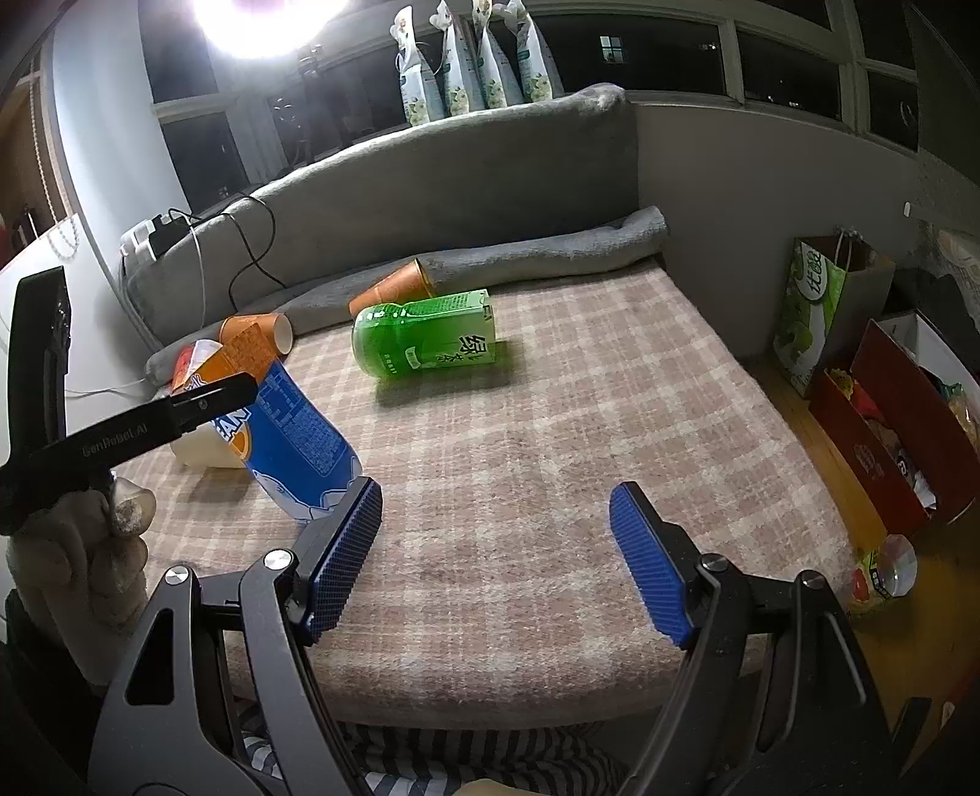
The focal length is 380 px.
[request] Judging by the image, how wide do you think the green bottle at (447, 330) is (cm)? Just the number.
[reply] 5.8
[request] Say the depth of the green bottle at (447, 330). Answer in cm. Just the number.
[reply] 30.0
